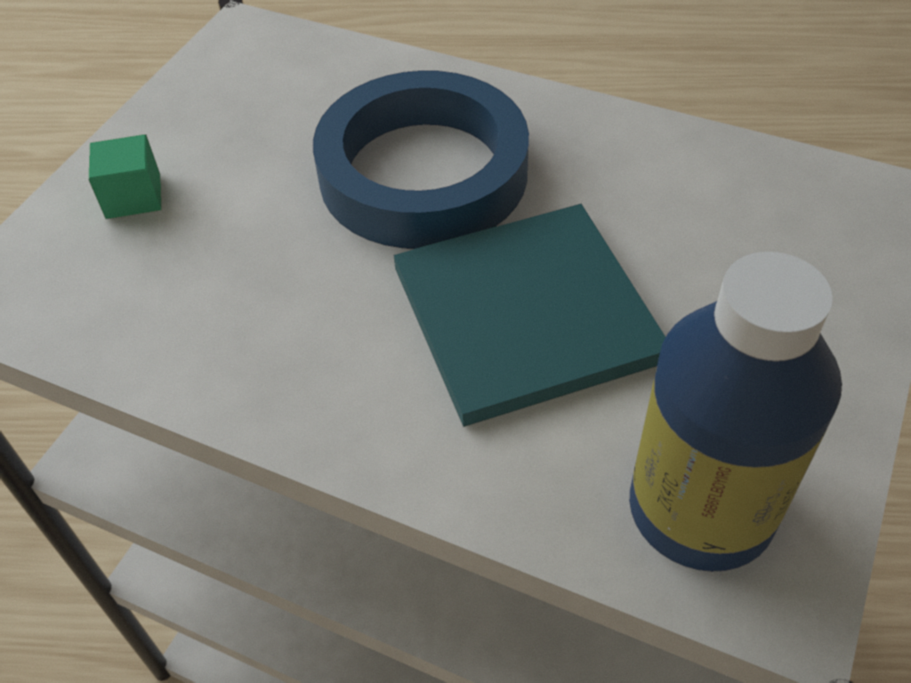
How do the bottle seen at x=736, y=414 and the tile seen at x=528, y=313 compare, which is closer to the camera? The bottle.
How far from the tile seen at x=528, y=313 is the bottle seen at x=736, y=414? Roughly is fine. My estimate is 148 mm.
If I'm looking through this camera, how far away is the block seen at x=124, y=176? Roughly is fine. The camera is 458 mm from the block seen at x=124, y=176.
How much further from the camera does the spot at x=898, y=535 appear to be than the spot at x=276, y=175? Roughly is fine. Depth difference is 353 mm.
